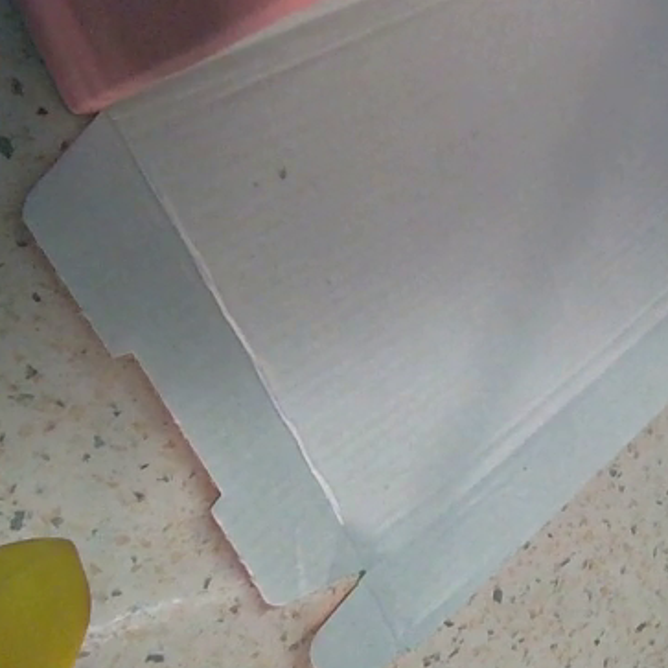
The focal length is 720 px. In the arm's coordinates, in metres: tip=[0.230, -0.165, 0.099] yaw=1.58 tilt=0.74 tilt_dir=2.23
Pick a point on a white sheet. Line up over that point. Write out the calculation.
White sheet: at (429, 265)
Spot straight below the gripper: (213, 450)
Error right in the picture ≈ 0.060 m
Error up in the picture ≈ 0.043 m
Picture right, in the arm's axes = (cos(yaw), sin(yaw)) = (cos(1.58), sin(1.58)) = (-0.009, 1.000)
Picture up, in the arm's axes = (-sin(yaw), cos(yaw)) = (-1.000, -0.009)
Move = error right × picture right + error up × picture up = 0.060 × (-0.009, 1.000) + 0.043 × (-1.000, -0.009) = (-0.044, 0.060) m
Target = tip + move = (0.230, -0.165) + (-0.044, 0.060) = (0.186, -0.105) m
Length of the move = √((-0.044)² + 0.060²) = 0.074 m
Already lined up (within 0.02 m)? 0.074 ≥ 0.02, so no
